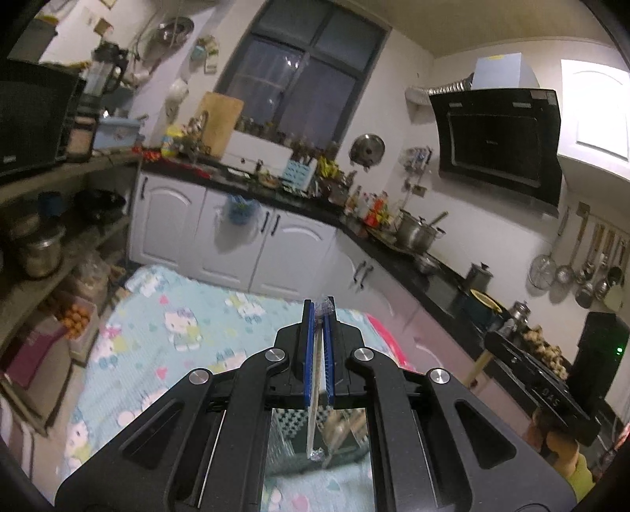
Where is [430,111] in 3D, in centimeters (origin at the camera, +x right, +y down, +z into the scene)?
(101.7, -122.0, 169.4)

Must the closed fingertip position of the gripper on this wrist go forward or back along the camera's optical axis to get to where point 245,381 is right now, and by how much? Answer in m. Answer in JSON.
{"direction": "back", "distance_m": 0.069}

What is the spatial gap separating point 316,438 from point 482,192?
1.484 meters

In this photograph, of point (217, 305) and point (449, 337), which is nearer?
point (217, 305)

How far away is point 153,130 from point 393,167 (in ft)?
6.402

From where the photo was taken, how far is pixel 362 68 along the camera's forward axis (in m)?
1.722

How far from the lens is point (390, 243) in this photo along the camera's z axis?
1195 millimetres

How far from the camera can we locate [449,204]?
1.414 m

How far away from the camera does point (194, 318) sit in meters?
0.496

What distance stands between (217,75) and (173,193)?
1024 mm

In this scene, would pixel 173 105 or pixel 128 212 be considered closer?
pixel 128 212

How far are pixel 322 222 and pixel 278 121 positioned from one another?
97.8 cm

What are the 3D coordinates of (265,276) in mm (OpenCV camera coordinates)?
(-314, 167, 1537)

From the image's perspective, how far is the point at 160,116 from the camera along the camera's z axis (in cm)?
118.6

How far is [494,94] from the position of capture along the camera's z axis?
2.462 feet

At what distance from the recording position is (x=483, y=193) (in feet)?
3.812

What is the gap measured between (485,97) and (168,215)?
1833mm

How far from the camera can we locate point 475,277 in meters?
0.977

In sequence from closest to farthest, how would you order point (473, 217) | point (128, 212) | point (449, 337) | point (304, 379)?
point (304, 379) < point (449, 337) < point (128, 212) < point (473, 217)

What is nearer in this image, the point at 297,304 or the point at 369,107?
the point at 297,304

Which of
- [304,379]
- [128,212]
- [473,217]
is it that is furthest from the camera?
[473,217]

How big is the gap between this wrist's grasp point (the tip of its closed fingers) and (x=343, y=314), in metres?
0.694

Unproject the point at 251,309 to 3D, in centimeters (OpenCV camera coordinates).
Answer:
(-17.1, 15.8, 62.8)

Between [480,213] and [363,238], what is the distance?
735 mm

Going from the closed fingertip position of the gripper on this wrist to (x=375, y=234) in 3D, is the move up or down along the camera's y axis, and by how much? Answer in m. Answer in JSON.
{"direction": "up", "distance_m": 0.120}

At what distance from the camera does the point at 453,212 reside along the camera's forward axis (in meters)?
1.366

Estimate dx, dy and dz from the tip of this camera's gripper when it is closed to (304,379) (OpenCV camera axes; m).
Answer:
(-0.003, 0.006, -0.062)
